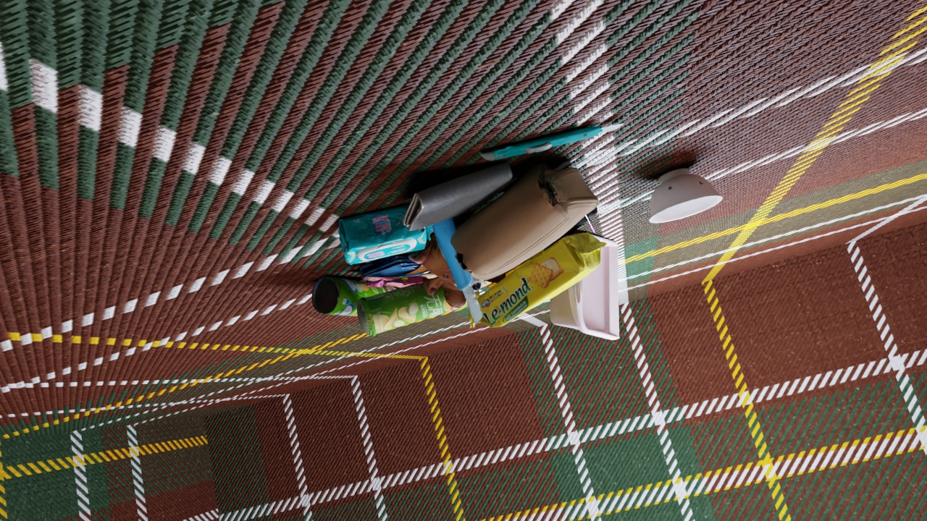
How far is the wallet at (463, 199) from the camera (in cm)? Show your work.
Edges: (404, 216), (512, 177)
Real size across the view ≈ 14.9 cm
Apparent size = √((512 − 404)² + (216 − 177)²) = 115 px
Focal length ≈ 660 px
Depth = focal length × real size ÷ apparent size = 660 × 14.9 ÷ 115 = 85.5 cm
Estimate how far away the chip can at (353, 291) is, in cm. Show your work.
Edges: (315, 281), (392, 289)
Real size across the view ≈ 14.8 cm
Apparent size = √((392 − 315)² + (289 − 281)²) = 77 px
Depth = focal length × real size ÷ apparent size = 660 × 14.8 ÷ 77 = 126.9 cm
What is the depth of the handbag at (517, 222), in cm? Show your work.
Edges: (465, 264), (580, 173)
Real size across the view ≈ 20.3 cm
Apparent size = √((580 − 465)² + (264 − 173)²) = 147 px
Depth = focal length × real size ÷ apparent size = 660 × 20.3 ÷ 147 = 91.1 cm
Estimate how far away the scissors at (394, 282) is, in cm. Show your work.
Edges: (362, 280), (424, 279)
Real size across the view ≈ 11.0 cm
Apparent size = √((424 − 362)² + (280 − 279)²) = 62 px
Depth = focal length × real size ÷ apparent size = 660 × 11.0 ÷ 62 = 117.1 cm
